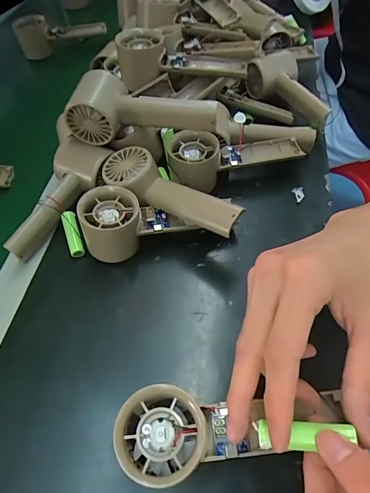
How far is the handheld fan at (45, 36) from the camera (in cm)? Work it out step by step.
Endpoints: (24, 54), (103, 22)
Actual size: about 16.8 cm
Apparent size = sqrt((103 - 24)^2 + (54 - 22)^2) = 85 px
Focal length: about 350 px
Depth = focal length * actual size / apparent size = 350 * 16.8 / 85 = 69.2 cm
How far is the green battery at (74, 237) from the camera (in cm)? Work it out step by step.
Endpoints: (66, 211), (79, 257)
Actual size: about 5.0 cm
Apparent size = sqrt((79 - 66)^2 + (257 - 211)^2) = 48 px
Depth = focal length * actual size / apparent size = 350 * 5.0 / 48 = 36.5 cm
